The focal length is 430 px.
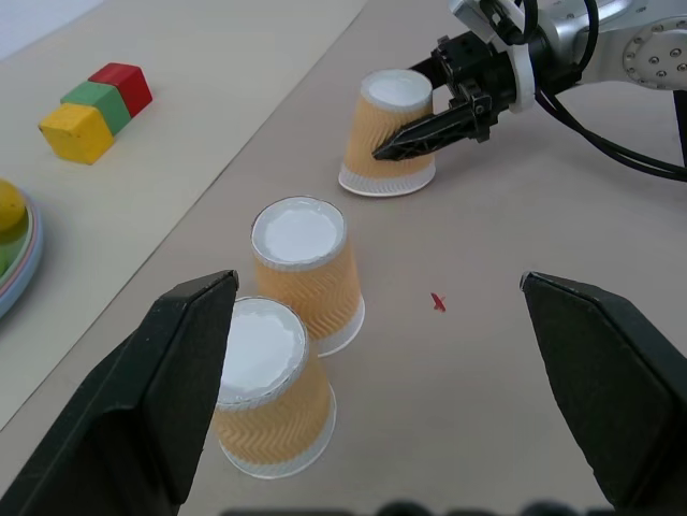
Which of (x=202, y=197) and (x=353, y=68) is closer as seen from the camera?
(x=202, y=197)

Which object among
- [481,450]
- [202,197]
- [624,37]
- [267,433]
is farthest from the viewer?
[202,197]

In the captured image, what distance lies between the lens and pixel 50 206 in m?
0.381

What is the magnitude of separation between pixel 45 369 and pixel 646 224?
0.458 metres

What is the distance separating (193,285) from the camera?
0.085 meters

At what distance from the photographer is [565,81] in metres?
0.320

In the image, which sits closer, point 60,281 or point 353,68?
point 60,281

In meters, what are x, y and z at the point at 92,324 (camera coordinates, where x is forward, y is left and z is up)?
(0.303, 0.180, -0.046)

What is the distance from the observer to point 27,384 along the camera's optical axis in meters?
0.275

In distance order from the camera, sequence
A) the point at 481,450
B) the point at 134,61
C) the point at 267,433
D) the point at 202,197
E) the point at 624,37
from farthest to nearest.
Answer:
1. the point at 134,61
2. the point at 202,197
3. the point at 624,37
4. the point at 481,450
5. the point at 267,433

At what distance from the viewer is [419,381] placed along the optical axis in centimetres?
26.5

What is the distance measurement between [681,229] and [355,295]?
0.270 m

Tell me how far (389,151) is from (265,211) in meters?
0.125

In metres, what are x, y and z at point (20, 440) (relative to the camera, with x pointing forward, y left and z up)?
(0.253, 0.193, -0.109)

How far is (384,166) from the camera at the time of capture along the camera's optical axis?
1.128 ft

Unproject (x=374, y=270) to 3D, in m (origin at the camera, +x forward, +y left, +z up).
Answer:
(0.321, -0.024, -0.008)

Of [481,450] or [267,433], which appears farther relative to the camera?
[481,450]

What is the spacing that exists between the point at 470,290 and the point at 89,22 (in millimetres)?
715

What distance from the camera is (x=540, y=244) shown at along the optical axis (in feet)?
1.078

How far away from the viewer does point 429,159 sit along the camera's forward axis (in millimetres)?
359

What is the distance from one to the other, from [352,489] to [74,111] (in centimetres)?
41.6

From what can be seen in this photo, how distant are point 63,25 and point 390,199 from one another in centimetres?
62.8

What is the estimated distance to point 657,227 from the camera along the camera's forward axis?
0.333 meters
